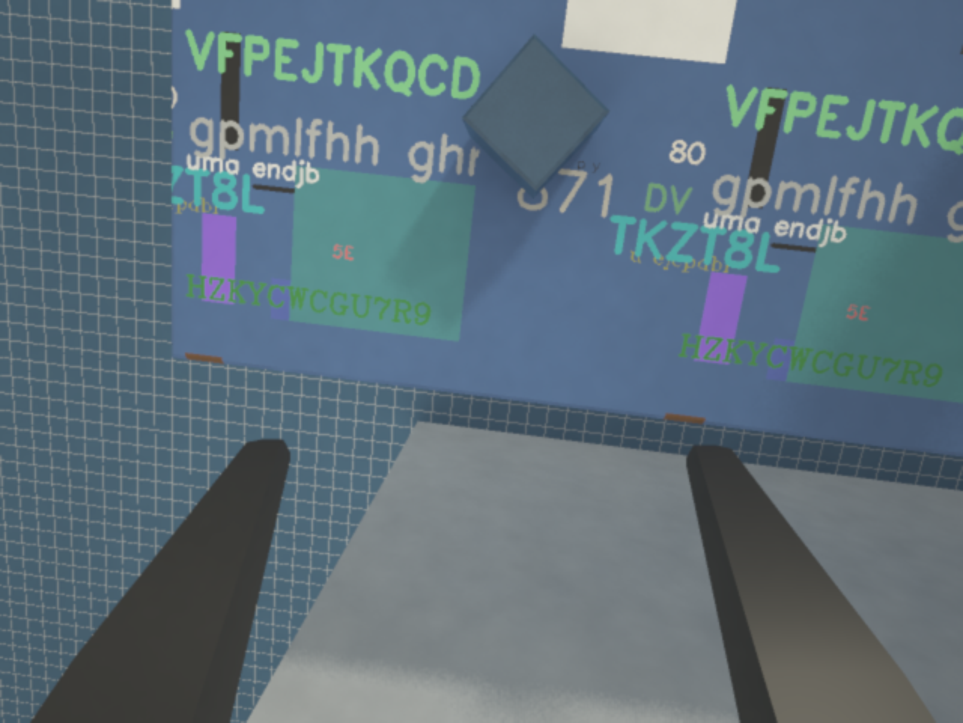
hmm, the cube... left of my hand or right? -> right
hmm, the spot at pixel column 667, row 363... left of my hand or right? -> right
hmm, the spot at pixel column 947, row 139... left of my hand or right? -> right
